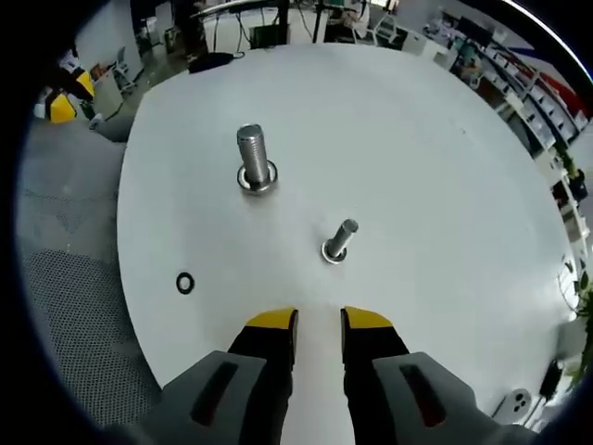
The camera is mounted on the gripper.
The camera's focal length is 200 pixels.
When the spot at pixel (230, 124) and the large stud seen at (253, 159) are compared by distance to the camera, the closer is the large stud seen at (253, 159).
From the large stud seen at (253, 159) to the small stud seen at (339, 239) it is 8cm.
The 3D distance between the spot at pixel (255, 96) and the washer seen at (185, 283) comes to 27cm.
